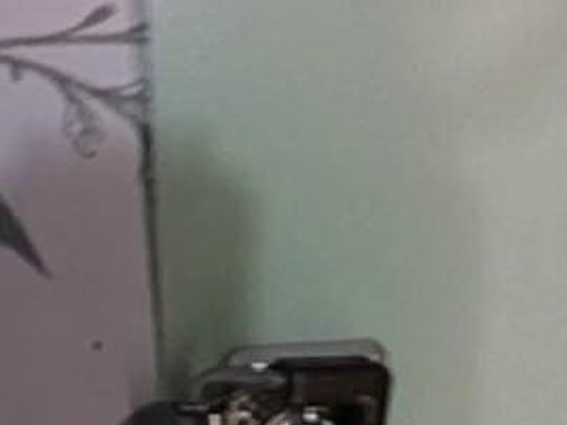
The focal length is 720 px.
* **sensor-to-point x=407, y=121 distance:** 10 cm
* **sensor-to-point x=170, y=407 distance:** 9 cm
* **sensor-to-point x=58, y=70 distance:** 9 cm
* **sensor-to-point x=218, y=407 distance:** 9 cm
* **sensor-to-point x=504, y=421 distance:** 11 cm
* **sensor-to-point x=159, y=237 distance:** 9 cm
